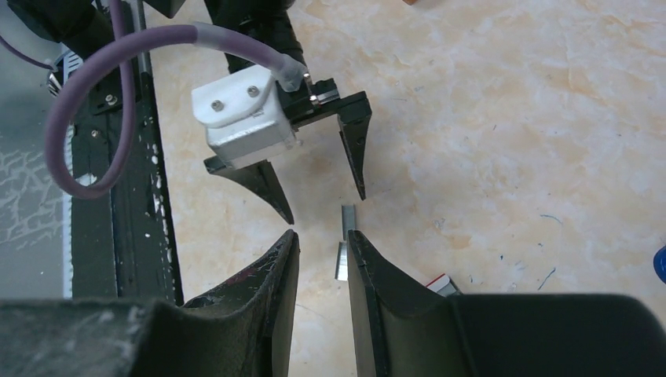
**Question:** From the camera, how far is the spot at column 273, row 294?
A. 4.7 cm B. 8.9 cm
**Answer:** B. 8.9 cm

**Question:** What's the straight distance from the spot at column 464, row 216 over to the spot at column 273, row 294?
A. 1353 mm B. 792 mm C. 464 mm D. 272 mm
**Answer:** D. 272 mm

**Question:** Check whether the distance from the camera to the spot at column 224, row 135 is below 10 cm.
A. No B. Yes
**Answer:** A. No

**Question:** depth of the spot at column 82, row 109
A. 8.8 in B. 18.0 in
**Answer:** B. 18.0 in

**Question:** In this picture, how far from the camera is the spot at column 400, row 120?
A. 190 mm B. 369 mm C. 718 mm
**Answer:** B. 369 mm

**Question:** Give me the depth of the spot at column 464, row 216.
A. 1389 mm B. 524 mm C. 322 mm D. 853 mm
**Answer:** C. 322 mm

